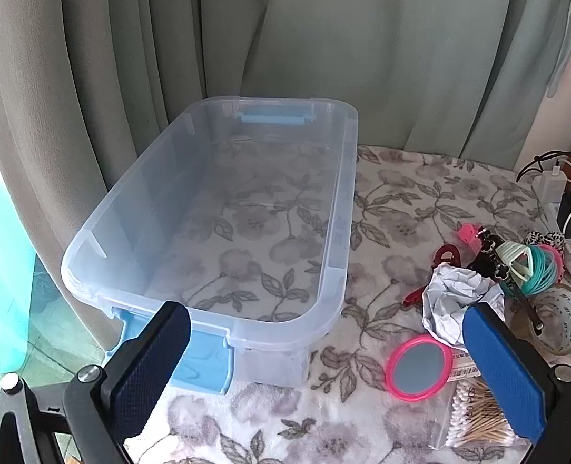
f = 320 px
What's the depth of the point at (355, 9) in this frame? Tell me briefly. The estimated depth of the point at (355, 9) from the camera is 37.6 cm.
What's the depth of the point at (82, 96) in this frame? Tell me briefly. The estimated depth of the point at (82, 96) from the camera is 26.5 cm.
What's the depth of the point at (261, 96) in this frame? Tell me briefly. The estimated depth of the point at (261, 96) from the camera is 54.1 cm.
